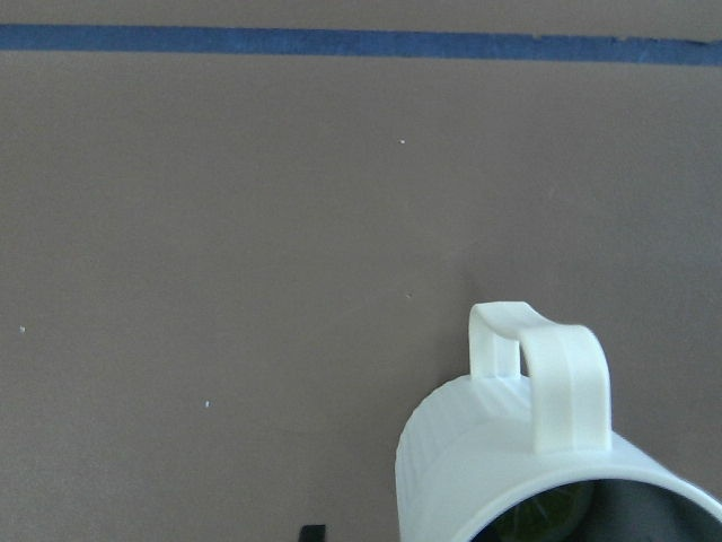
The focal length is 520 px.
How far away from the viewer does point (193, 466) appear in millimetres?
210

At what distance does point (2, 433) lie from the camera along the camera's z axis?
0.685 feet

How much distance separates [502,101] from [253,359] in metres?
0.14

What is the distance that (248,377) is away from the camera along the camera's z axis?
0.682 feet

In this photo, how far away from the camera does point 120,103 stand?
0.20m

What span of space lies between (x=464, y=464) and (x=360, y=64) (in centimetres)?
14.7

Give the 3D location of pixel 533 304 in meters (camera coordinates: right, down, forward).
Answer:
(0.067, 0.012, 0.206)

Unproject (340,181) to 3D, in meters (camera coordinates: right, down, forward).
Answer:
(-0.008, -0.036, 0.203)

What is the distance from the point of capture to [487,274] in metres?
0.20

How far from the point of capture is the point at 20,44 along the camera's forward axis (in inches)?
7.87

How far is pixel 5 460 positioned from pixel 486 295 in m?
0.20

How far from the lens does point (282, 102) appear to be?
0.20 meters

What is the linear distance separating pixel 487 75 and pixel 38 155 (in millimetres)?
176

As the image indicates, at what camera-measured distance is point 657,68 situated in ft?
0.66

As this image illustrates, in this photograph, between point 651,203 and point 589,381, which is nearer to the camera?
point 589,381

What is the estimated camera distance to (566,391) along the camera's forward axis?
131mm

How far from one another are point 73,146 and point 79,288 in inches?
2.17

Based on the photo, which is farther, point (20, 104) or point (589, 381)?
point (20, 104)

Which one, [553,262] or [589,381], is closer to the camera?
[589,381]

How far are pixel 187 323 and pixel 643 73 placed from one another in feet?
0.66

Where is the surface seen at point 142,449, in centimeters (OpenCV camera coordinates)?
(-8.7, 7.0, 20.9)
